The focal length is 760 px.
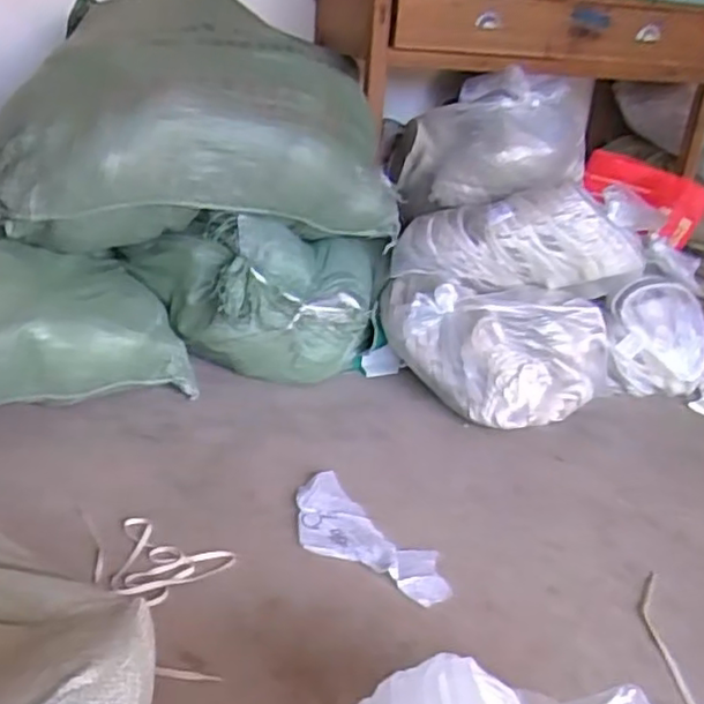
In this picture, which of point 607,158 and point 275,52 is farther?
point 607,158

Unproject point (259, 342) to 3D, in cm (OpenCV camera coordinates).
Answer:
(-18.1, -1.9, 147.8)

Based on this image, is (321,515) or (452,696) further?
(321,515)

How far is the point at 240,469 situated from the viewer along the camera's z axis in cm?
122.7

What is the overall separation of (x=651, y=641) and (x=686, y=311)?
2.762 ft

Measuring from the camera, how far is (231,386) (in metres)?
1.52

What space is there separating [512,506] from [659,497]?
10.25 inches

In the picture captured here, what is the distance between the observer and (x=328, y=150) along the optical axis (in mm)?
1432

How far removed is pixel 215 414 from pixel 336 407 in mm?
227

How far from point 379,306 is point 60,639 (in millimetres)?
1053

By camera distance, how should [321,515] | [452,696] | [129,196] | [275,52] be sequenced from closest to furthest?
[452,696]
[321,515]
[129,196]
[275,52]

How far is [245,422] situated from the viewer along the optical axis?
4.515 ft

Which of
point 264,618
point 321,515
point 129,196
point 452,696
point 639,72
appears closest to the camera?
point 452,696

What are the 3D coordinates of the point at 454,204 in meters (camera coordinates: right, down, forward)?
(0.229, -0.329, 1.698)

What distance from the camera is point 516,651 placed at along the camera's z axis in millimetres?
901

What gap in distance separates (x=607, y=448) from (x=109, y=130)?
3.463ft

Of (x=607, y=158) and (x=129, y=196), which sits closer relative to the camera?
(x=129, y=196)

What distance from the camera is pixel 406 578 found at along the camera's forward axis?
3.324 feet

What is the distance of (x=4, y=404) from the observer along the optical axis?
1.32m

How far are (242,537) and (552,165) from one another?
102.6 cm

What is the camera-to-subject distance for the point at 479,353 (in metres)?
1.38

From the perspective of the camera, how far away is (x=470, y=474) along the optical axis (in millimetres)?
1260

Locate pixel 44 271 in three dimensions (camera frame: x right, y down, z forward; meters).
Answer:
(-0.558, -0.146, 1.376)
